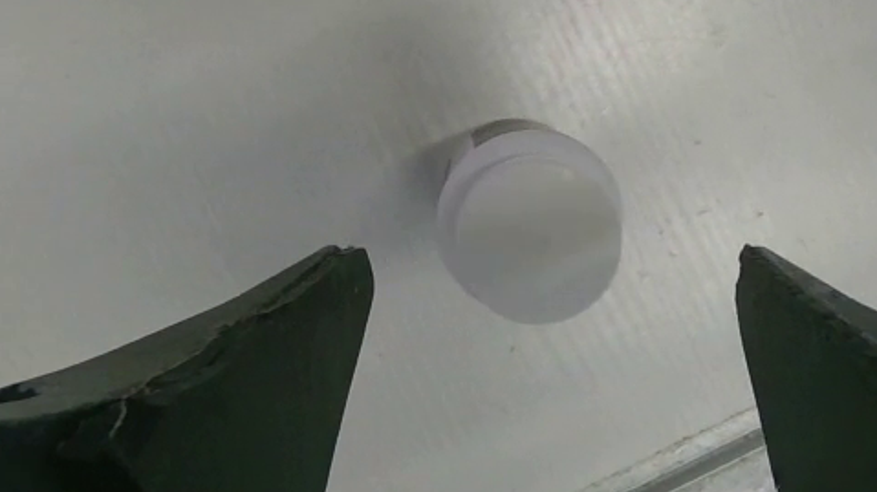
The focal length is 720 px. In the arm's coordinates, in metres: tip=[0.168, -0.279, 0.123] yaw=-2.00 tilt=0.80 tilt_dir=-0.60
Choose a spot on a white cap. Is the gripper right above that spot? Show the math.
White cap: pixel (530, 207)
Going straight down, the gripper lands at: (536, 243)
Error right in the image ≈ -0.001 m
Error up in the image ≈ 0.009 m
Image right, in the arm's axes = (cos(yaw), sin(yaw)) = (cos(-2.00), sin(-2.00)) = (-0.416, -0.909)
Image up, in the arm's axes = (-sin(yaw), cos(yaw)) = (0.909, -0.416)
Move = error right × image right + error up × image up = -0.001 × (-0.416, -0.909) + 0.009 × (0.909, -0.416) = (0.009, -0.003) m
Target = tip + move = (0.168, -0.279) + (0.009, -0.003) = (0.177, -0.282) m
Length of the move = √(0.009² + (-0.003)²) = 0.009 m
Lined up (within 0.02 m)? 0.009 < 0.02, so yes
